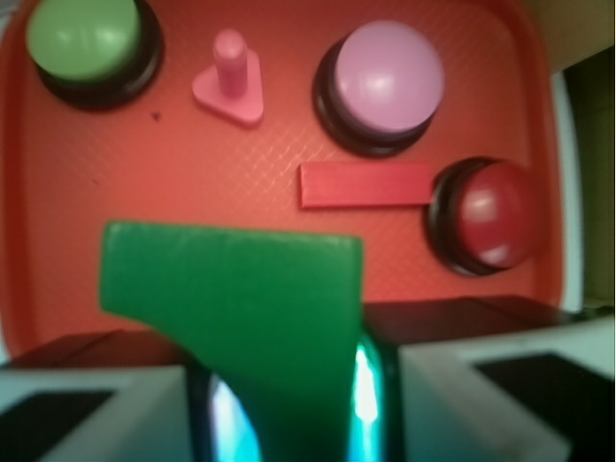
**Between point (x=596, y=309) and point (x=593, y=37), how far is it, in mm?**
~230mm

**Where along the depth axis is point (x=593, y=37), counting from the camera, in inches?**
~7.8in

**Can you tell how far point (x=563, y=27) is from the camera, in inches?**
~8.7in

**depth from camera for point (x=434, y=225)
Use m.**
~0.223m

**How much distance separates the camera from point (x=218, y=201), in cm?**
~21.5cm

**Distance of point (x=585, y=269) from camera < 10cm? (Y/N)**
N

